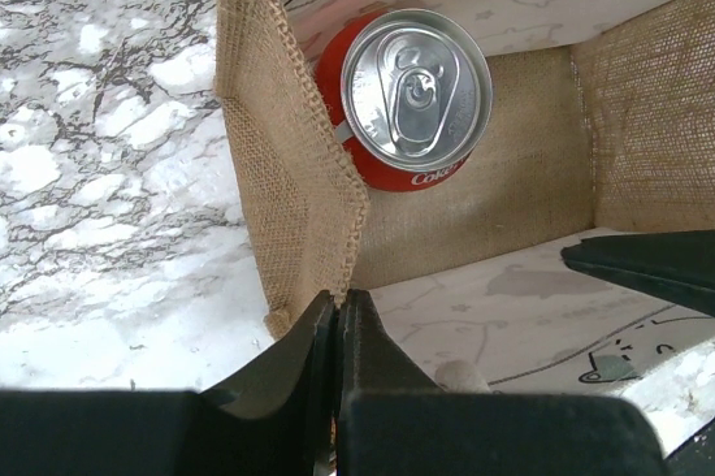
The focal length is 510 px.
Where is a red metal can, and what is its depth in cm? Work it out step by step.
Location: (403, 81)
Edges: (378, 12), (441, 181)
Span in the image = √((441 − 378)² + (181 − 12)²) = 180 px
Actual span ≈ 6.1 cm
Distance from the camera = focal length × actual span / span in the image = 510 × 6.1 / 180 = 17.3 cm
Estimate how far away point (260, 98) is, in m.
0.159
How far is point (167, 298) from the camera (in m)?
0.261
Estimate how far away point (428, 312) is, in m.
0.243
